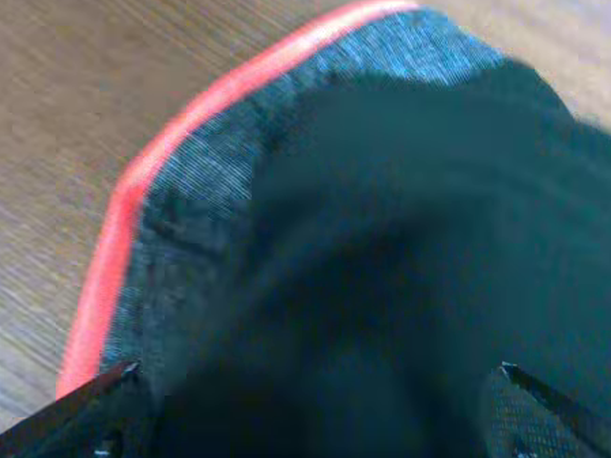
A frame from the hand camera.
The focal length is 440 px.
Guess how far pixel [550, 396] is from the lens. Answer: 2.9 in
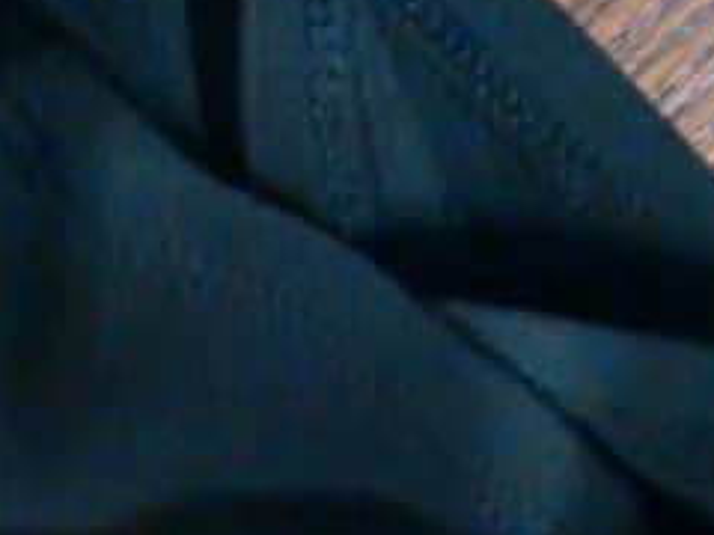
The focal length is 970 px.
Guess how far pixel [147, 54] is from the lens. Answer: 4.3 in
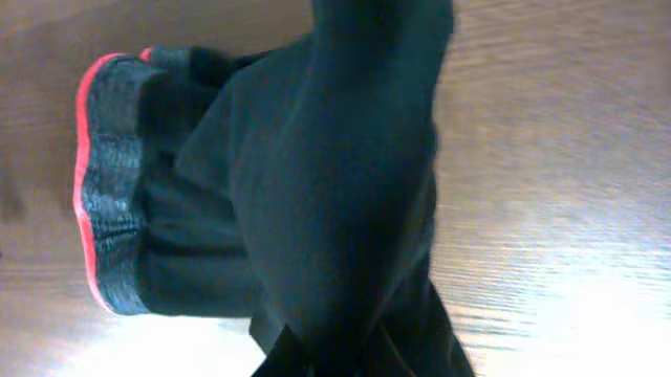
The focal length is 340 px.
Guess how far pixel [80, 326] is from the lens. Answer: 14.4 in
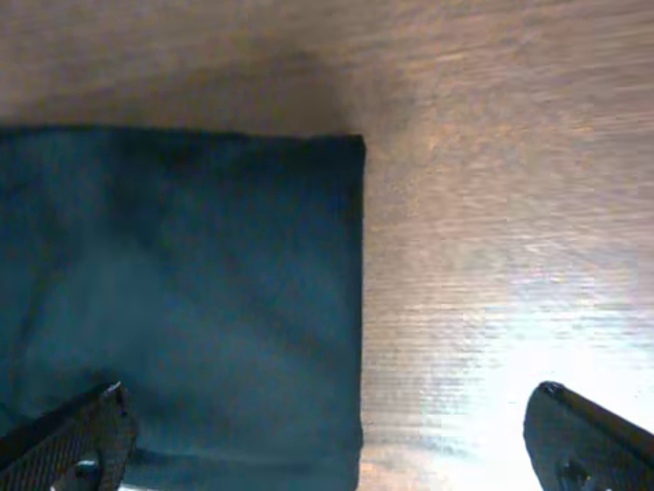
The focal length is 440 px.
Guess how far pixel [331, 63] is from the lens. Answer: 7.1 in
